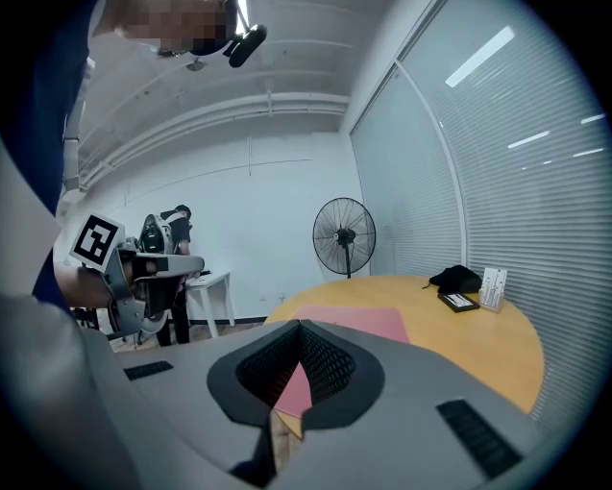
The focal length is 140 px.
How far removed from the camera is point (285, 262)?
1704 mm

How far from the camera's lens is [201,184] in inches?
63.11

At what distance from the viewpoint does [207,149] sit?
1604mm

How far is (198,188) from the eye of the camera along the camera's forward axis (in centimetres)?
160.0

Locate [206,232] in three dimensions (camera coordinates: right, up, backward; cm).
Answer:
(-126.4, 17.2, -161.7)

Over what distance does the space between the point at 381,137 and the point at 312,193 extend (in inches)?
37.91

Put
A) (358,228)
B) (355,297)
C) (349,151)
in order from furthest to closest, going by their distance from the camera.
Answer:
(349,151)
(358,228)
(355,297)

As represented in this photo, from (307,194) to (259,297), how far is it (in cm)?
139.8

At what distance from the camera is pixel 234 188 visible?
5.418ft

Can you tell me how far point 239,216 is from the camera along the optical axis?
5.438 ft

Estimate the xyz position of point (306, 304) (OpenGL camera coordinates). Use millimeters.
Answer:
(0, -266, -623)

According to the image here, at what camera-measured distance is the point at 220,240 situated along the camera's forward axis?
1.635 m

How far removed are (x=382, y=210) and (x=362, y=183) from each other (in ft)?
1.508

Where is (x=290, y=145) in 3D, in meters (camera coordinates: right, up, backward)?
(-0.201, 1.333, -1.723)

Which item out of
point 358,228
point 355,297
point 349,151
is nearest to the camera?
point 355,297

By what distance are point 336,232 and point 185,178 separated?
2.148 meters

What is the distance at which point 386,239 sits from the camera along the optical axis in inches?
49.38

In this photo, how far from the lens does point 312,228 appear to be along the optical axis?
1.729 metres

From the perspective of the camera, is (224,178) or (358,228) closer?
(358,228)

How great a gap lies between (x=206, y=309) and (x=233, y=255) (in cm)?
72.2

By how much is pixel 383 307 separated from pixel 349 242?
3.160 feet

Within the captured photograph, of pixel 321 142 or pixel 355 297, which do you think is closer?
pixel 355 297

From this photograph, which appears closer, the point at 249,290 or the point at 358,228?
the point at 358,228
